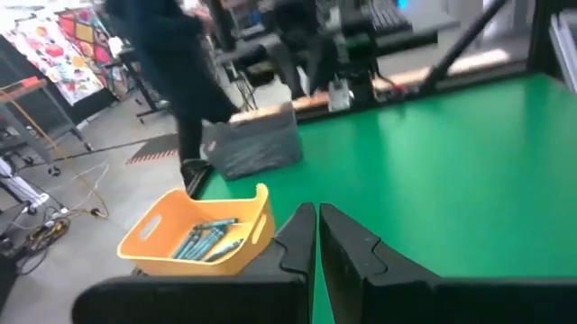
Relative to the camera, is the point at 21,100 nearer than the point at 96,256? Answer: no
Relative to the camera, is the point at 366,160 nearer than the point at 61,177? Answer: yes
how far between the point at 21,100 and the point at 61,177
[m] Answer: 1.07 metres
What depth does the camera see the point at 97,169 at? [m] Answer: 3.39 metres
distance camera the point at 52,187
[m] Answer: 3.33 metres
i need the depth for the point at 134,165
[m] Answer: 3.16 metres
